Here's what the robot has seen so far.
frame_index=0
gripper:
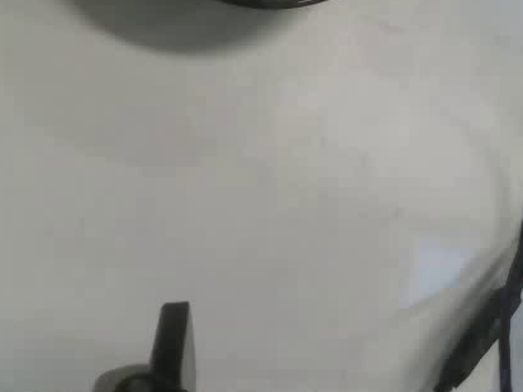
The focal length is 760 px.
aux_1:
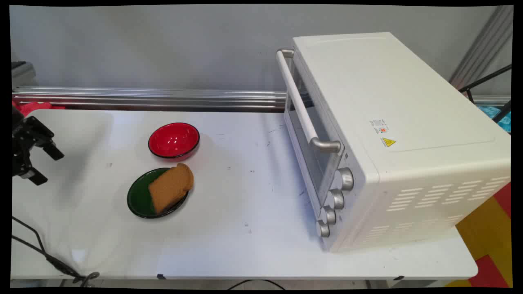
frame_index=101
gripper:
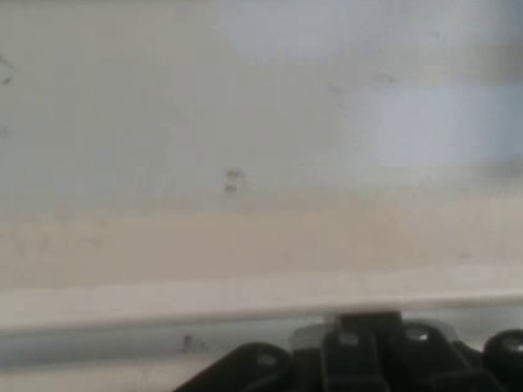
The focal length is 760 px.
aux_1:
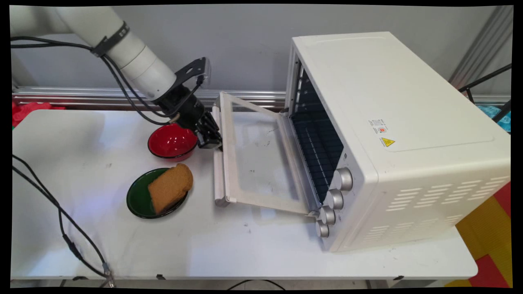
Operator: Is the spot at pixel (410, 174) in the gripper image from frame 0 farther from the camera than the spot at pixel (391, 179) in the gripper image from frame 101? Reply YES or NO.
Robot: YES
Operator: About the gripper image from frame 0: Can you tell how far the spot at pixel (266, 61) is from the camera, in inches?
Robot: 15.2 inches
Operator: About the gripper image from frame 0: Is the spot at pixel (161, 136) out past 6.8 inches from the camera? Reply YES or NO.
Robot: YES
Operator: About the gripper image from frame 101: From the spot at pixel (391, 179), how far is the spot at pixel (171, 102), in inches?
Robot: 4.2 inches
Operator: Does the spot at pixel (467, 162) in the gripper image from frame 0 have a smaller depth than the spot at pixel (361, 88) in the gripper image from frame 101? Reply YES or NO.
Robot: NO
